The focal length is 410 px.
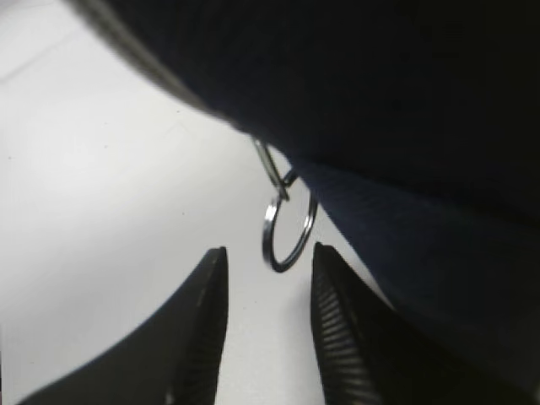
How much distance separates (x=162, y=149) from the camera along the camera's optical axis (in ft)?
0.768

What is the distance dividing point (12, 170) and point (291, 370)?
0.228 metres

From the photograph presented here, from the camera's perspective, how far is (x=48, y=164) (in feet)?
0.861

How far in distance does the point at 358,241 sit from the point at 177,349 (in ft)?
0.138

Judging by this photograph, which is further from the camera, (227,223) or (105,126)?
(105,126)

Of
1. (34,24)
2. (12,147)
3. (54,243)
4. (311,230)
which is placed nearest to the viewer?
(311,230)

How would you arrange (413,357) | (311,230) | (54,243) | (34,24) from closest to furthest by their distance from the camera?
(413,357) < (311,230) < (54,243) < (34,24)

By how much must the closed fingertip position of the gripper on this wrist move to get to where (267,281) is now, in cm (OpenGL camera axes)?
(-0.1, -1.4, -5.1)

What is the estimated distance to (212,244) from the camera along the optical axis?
0.191 meters

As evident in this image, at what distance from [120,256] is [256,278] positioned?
0.246 ft

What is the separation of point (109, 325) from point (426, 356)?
15.9cm

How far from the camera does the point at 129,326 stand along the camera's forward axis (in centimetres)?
18.4

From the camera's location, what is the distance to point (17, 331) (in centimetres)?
20.4

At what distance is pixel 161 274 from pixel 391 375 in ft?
0.484

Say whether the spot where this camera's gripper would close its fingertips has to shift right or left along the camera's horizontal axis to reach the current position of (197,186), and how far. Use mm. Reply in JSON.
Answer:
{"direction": "left", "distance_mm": 37}

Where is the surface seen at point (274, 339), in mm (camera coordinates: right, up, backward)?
(1, -58, -159)

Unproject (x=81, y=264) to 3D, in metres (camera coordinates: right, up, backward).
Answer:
(-0.096, -0.039, -0.211)

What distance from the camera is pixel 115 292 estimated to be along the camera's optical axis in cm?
19.6

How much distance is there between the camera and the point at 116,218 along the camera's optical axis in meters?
0.219

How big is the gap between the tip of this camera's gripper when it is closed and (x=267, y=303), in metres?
0.051

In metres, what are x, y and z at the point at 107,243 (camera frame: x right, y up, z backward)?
(-0.084, -0.029, -0.212)

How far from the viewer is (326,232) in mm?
174

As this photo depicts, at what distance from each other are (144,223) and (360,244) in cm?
14.8

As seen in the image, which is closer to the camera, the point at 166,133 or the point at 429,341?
the point at 429,341

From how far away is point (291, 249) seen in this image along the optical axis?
176 millimetres

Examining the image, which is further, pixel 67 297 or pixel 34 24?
pixel 34 24

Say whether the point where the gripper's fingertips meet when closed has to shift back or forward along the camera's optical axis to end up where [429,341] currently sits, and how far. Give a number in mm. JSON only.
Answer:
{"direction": "back", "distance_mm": 48}
